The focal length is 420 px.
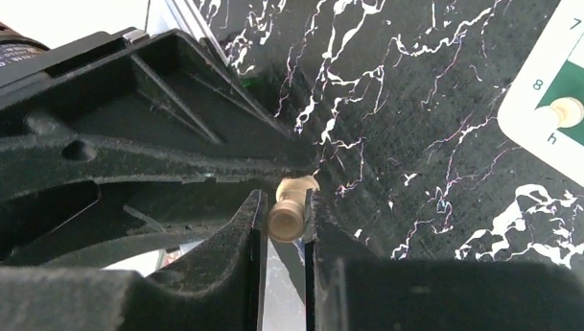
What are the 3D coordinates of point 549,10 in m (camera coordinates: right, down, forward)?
(0.145, -0.087, 0.223)

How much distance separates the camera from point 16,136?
0.134m

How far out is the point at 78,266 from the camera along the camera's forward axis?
16.0 cm

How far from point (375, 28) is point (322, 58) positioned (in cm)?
7.3

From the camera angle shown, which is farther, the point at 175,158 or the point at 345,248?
the point at 175,158

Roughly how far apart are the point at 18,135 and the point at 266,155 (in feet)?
0.260

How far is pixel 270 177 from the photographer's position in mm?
150

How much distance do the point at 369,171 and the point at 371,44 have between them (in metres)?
0.111

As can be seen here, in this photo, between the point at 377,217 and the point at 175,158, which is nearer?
the point at 175,158

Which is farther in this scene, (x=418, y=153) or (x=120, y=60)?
(x=418, y=153)

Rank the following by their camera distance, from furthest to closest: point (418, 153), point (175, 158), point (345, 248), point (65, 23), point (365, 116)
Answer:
point (65, 23) → point (365, 116) → point (418, 153) → point (175, 158) → point (345, 248)

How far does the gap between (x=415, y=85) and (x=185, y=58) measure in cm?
19.6

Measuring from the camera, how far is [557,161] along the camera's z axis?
0.237 meters

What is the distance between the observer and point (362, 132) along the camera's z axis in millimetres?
368

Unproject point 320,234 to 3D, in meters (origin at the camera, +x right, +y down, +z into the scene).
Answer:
(0.007, 0.016, 0.098)

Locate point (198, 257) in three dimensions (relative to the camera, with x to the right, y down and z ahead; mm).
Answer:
(-19, 18, 85)

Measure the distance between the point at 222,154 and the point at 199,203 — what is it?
0.132 ft

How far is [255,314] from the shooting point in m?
0.090

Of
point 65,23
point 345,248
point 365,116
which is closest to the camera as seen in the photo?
point 345,248

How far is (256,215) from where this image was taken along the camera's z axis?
0.114 meters

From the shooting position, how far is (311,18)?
39.0cm

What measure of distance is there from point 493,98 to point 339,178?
7.03 inches

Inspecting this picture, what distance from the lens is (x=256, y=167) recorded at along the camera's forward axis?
14.6cm
